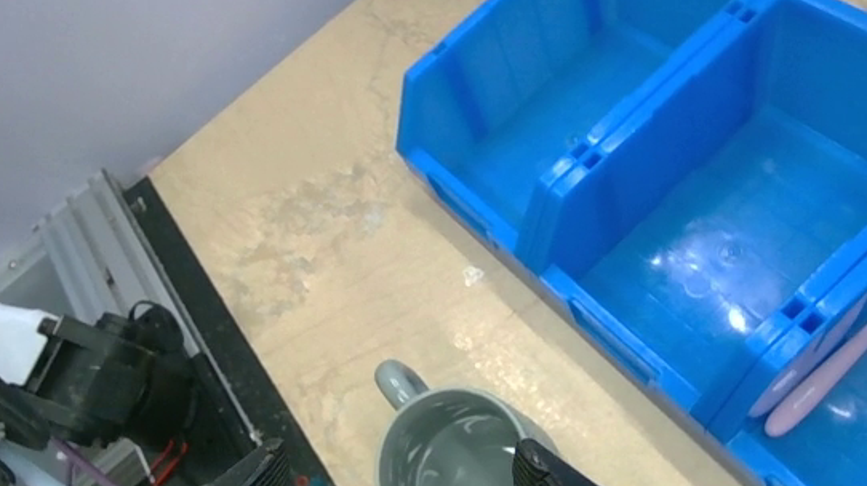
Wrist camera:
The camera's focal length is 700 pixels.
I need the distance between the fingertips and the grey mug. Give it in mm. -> 317mm
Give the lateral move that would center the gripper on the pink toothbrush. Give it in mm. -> 256mm to the right
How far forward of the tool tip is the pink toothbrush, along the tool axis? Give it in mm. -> 183mm
